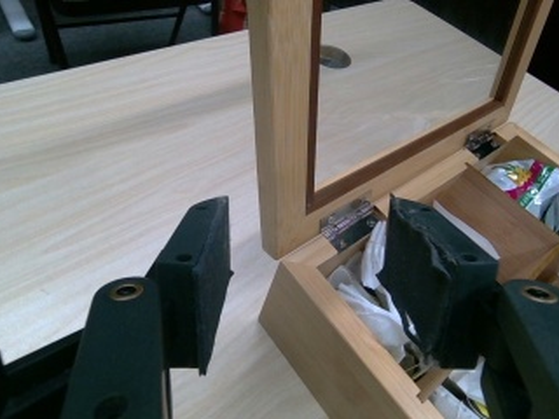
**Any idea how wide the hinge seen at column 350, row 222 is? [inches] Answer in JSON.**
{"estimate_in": 0.7}

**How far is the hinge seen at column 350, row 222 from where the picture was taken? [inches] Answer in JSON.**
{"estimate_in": 7.8}

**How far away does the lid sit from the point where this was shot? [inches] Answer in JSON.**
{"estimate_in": 6.6}

